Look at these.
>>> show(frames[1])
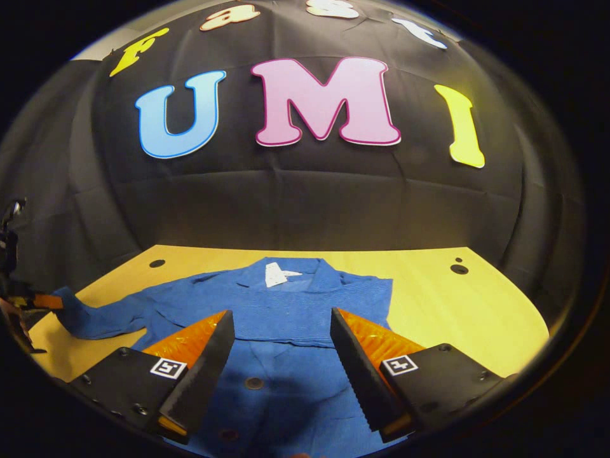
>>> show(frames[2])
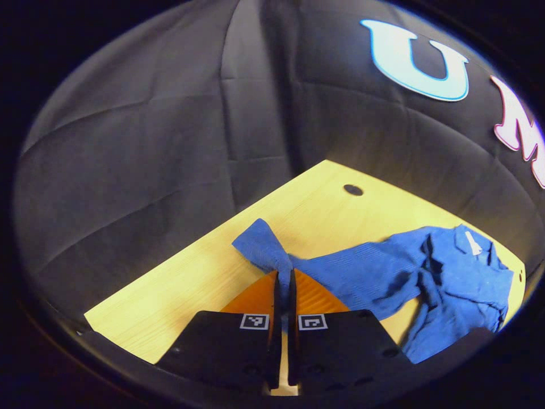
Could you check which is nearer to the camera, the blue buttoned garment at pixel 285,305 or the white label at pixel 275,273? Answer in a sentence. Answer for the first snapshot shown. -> Between the blue buttoned garment at pixel 285,305 and the white label at pixel 275,273, the lens is nearest to the blue buttoned garment.
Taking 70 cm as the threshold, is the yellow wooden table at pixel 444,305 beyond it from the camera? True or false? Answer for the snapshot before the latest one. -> false
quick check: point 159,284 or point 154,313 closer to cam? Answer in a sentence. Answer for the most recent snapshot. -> In the comparison between point 159,284 and point 154,313, the closer to the camera is point 154,313.
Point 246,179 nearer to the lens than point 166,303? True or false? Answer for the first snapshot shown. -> false
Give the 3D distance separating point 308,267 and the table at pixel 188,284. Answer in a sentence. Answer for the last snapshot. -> A string stretched from point 308,267 to the table at pixel 188,284 would measure 15.8 cm.
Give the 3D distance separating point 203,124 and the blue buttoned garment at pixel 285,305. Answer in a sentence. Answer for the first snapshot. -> The straight-line distance between point 203,124 and the blue buttoned garment at pixel 285,305 is 53.7 cm.
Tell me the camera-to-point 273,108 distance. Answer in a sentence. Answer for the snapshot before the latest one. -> Point 273,108 lies at roughly 42.1 cm from the camera.
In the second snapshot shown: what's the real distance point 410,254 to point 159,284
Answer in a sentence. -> A straight line from point 410,254 to point 159,284 would be 36.4 cm long.
